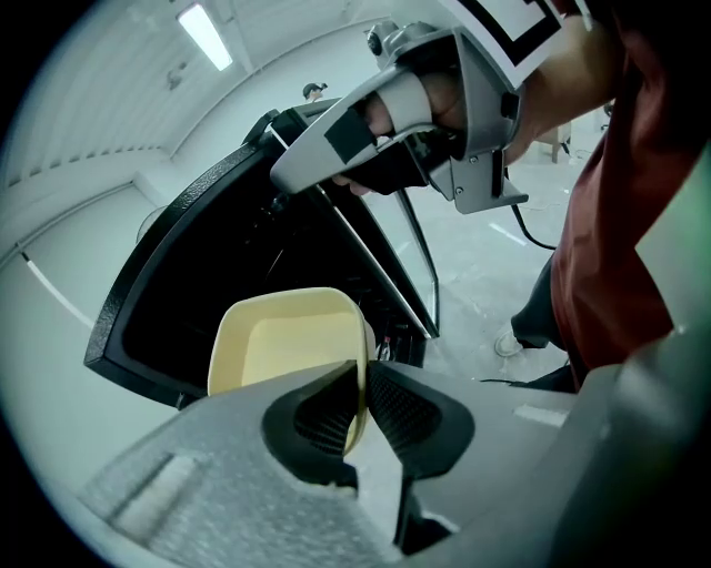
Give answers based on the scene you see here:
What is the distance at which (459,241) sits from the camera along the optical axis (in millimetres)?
1112

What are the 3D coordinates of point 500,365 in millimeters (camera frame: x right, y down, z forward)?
(692, 411, 617)

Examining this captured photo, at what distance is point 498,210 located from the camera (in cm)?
105.2

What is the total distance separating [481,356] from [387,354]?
49.8 centimetres

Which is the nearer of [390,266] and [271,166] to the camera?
[271,166]

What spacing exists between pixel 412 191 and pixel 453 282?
1.307m

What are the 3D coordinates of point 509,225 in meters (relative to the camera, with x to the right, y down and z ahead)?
(1.105, -0.407, 0.943)

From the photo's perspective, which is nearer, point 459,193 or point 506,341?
point 459,193

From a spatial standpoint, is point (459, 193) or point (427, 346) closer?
point (459, 193)

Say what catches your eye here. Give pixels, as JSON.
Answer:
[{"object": "container", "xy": [292, 342]}]

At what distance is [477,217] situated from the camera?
112.8cm

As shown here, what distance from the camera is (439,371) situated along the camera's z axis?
0.764m

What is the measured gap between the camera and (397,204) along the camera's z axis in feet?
1.970

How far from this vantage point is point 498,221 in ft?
3.318

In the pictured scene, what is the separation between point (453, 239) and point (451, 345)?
78.5cm

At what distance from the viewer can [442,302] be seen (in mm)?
953

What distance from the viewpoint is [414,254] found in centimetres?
75.8

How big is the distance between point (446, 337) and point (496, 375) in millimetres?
323
